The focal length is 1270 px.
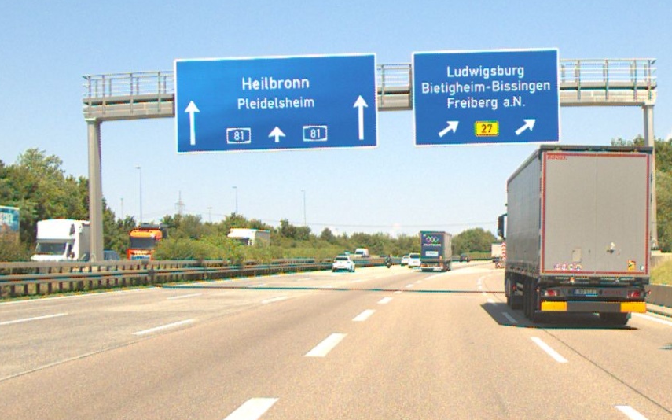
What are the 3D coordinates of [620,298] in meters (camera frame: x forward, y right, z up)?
(28.57, 6.49, -1.93)

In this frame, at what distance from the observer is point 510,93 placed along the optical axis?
56.1m

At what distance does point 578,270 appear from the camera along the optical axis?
27.5 metres

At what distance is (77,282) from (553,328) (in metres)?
28.0

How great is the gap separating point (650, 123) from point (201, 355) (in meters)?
39.6

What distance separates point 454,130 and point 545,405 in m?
43.3

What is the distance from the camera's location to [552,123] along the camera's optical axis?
55.9 m

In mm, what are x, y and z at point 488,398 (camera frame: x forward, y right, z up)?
(14186, 1724, -2026)

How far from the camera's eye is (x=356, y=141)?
5669cm

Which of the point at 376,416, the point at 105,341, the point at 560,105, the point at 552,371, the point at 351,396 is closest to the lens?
the point at 376,416

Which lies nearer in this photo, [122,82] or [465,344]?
[465,344]

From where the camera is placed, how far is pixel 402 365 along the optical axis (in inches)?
730

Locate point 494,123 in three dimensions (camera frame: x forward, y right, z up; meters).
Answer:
(56.11, 7.07, 3.66)

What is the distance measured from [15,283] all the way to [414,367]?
26.9m

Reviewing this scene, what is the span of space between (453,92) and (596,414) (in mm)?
44449

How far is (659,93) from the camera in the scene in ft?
183

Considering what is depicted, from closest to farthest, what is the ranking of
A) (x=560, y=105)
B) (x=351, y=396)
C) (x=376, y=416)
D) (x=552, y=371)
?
(x=376, y=416) < (x=351, y=396) < (x=552, y=371) < (x=560, y=105)

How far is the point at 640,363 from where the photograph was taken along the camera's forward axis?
18.7 m

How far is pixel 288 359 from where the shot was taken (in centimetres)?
1922

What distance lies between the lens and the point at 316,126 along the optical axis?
187 feet

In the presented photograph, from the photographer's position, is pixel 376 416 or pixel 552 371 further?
pixel 552 371

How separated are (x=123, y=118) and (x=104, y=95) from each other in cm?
130

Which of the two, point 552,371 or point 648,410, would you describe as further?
point 552,371
